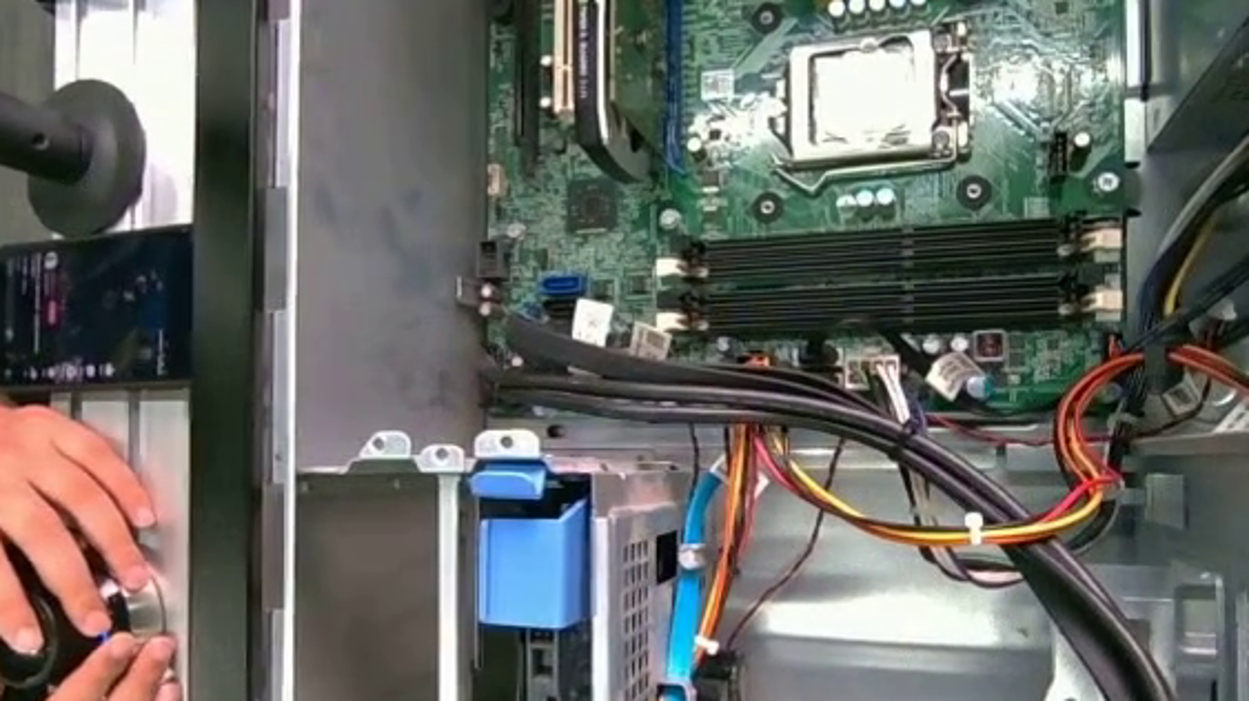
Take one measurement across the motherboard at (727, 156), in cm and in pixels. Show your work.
Actual span ≈ 24.3 cm
Endpoints: (491, 156), (1121, 156)
Span in the image = 1121 − 491 = 630 px
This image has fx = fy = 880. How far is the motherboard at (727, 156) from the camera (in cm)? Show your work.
Distance from the camera = focal length × actual span ÷ span in the image = 880 × 24.3 ÷ 630 = 33.9 cm
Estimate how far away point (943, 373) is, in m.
0.31
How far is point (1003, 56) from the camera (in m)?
0.32
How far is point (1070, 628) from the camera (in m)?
0.23
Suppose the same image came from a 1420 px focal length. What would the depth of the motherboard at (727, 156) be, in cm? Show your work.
Distance from the camera = focal length × actual span ÷ span in the image = 1420 × 24.3 ÷ 630 = 54.8 cm
